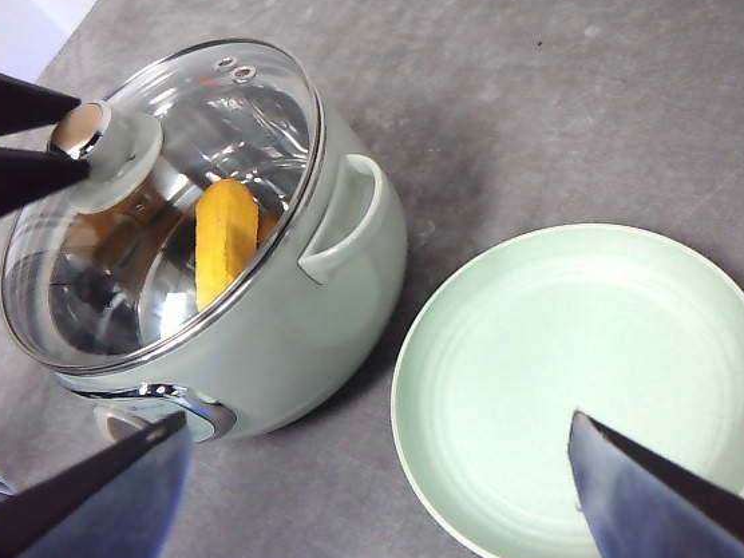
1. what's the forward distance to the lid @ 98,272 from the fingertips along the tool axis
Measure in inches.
12.3 in
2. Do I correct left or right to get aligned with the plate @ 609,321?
Right
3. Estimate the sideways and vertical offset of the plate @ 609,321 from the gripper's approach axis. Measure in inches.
5.3 in to the right, 2.4 in down
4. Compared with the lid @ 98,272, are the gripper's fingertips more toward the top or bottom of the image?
Bottom
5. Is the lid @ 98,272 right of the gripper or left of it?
Left
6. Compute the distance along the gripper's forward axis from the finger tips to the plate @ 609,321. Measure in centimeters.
21.2 cm
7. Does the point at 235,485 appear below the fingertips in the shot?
Yes
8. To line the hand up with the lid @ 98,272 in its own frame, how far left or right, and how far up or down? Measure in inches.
8.2 in to the left, 2.5 in down
